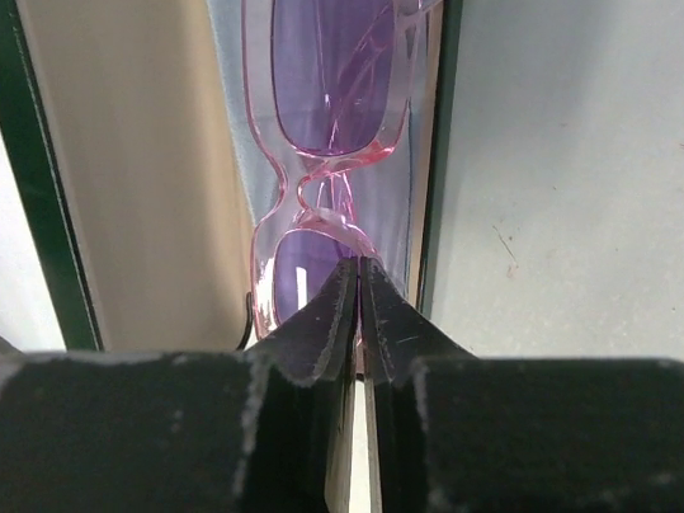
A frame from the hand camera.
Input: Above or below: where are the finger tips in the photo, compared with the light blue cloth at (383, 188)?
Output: Below.
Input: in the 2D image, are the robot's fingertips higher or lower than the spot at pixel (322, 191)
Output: Lower.
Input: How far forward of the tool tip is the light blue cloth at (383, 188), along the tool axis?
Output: Approximately 2.0 centimetres.
